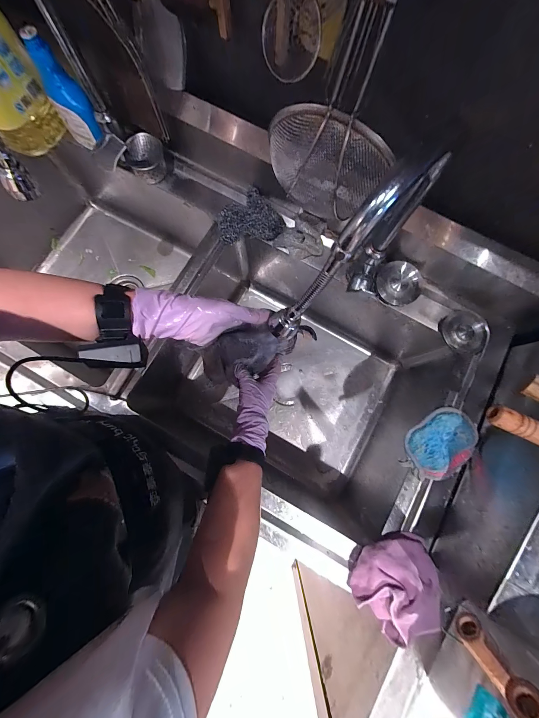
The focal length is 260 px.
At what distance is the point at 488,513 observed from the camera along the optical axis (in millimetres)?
386

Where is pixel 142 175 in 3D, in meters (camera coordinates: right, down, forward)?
(-0.263, -0.379, 0.547)

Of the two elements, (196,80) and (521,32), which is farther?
(196,80)

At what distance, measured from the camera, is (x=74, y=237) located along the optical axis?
79.3 centimetres

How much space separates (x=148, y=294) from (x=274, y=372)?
0.253 meters

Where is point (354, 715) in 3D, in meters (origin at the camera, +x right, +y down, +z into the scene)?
(0.132, 0.557, 0.412)

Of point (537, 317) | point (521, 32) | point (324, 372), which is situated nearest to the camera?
point (521, 32)

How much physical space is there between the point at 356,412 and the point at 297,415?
16.0cm

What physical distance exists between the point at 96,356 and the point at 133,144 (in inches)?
19.04

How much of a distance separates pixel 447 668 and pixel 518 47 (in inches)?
29.69

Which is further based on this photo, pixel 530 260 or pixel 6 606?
pixel 530 260

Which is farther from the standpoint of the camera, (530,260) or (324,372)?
(324,372)

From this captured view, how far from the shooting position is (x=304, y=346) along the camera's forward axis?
0.764 meters

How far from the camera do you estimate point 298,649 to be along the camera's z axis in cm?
110.3

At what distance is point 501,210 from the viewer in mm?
397

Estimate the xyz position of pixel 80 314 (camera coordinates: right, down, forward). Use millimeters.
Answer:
(-213, -51, 299)

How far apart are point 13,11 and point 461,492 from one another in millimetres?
1095

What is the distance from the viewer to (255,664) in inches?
42.93

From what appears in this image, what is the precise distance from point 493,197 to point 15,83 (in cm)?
81.5

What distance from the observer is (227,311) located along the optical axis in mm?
347

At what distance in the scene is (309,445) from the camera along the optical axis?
2.310 ft

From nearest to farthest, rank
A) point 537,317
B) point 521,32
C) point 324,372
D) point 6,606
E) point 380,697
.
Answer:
point 6,606 → point 521,32 → point 380,697 → point 537,317 → point 324,372

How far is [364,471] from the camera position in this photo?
25.16 inches
